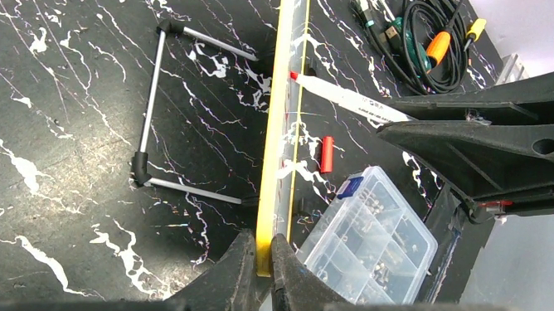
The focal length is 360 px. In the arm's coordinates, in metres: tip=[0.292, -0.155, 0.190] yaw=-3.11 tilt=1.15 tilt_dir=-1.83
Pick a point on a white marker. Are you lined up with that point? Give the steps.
White marker: pixel (353, 101)
Where the gripper would land if it went straight down: (151, 248)
Gap right in the picture ≈ 0.059 m
Gap up in the picture ≈ 0.076 m
Picture right, in the arm's axes = (cos(yaw), sin(yaw)) = (cos(-3.11), sin(-3.11)) = (-1.000, -0.032)
Picture up, in the arm's axes = (-sin(yaw), cos(yaw)) = (0.032, -1.000)
Move = gap right × picture right + gap up × picture up = 0.059 × (-1.000, -0.032) + 0.076 × (0.032, -1.000) = (-0.057, -0.078) m
Target = tip + move = (0.292, -0.155) + (-0.057, -0.078) = (0.235, -0.233) m
Length of the move = √((-0.057)² + (-0.078)²) = 0.097 m
Lined up (within 0.02 m)? 0.097 ≥ 0.02, so no
